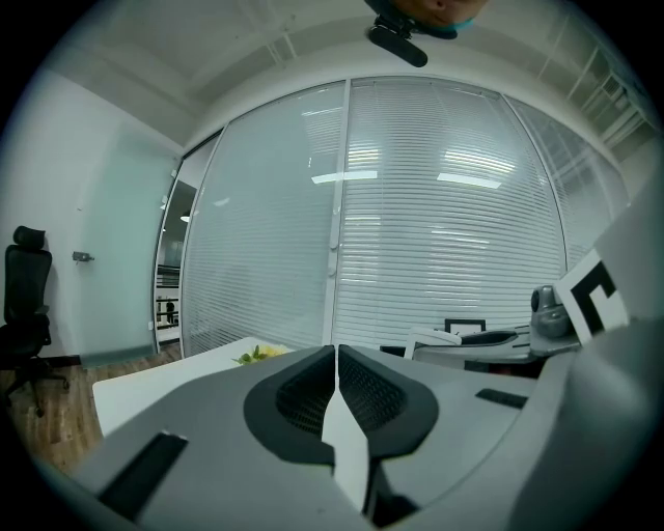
Operator: What's the camera's distance to the spot at pixel <282, 180>?
[A] 34.4 centimetres
[B] 68.2 centimetres
[C] 135.0 centimetres
Robot: [B] 68.2 centimetres
Operator: how far away is the spot at pixel <204, 255> from the camera in this shot
[A] 79.6 centimetres
[B] 23.3 centimetres
[C] 35.1 centimetres
[D] 52.8 centimetres
Robot: [A] 79.6 centimetres
Operator: How much extra depth does the spot at pixel <227, 170> have over the spot at pixel <385, 234>?
[A] 59.5 centimetres
[B] 27.4 centimetres
[C] 129.0 centimetres
[D] 280.0 centimetres
Robot: [B] 27.4 centimetres
Operator: For this image, is the spot at pixel <329, 276> less than 100 centimetres away from the camera?
[A] No
[B] Yes
Robot: [B] Yes
